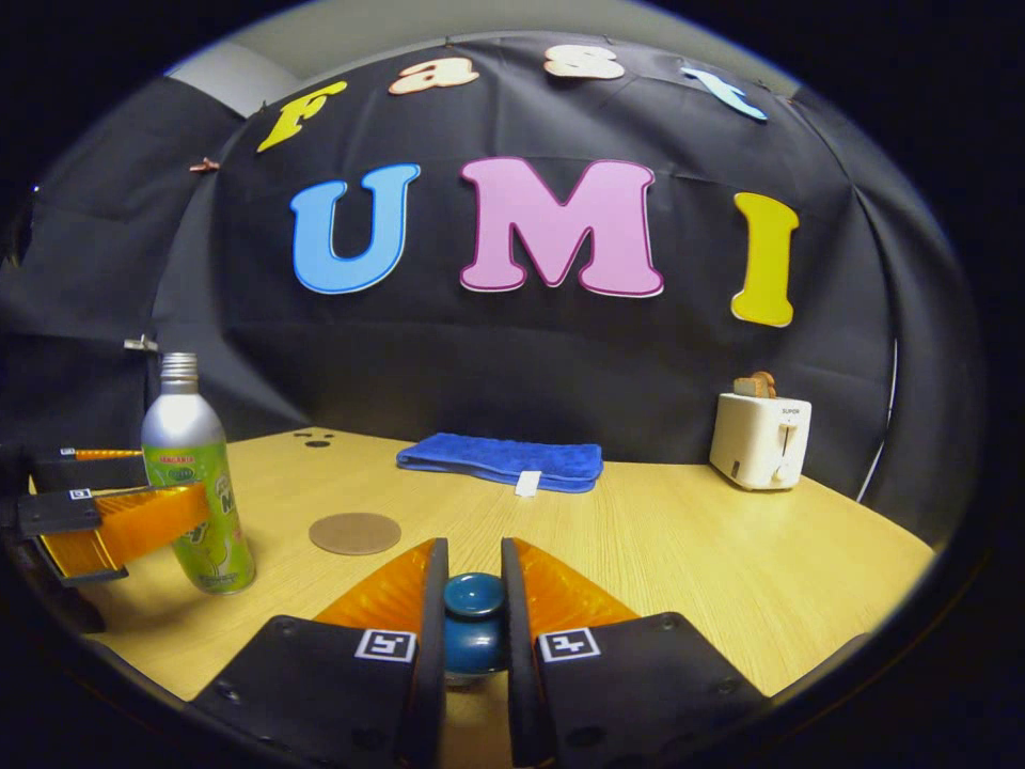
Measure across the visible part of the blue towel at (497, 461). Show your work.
Real size: about 37.3 cm
Edges: (397, 454), (601, 470)
Size in the image = sqrt((601 - 397)^2 + (470 - 454)^2) = 205 px
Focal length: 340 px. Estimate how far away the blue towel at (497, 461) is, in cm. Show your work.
Depth = focal length * real size / size in the image = 340 * 37.3 / 205 = 61.9 cm
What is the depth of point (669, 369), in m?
0.600
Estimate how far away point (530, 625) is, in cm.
7.4
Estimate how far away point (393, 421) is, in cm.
80.9
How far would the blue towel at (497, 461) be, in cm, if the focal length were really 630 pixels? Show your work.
Depth = focal length * real size / size in the image = 630 * 37.3 / 205 = 114.6 cm
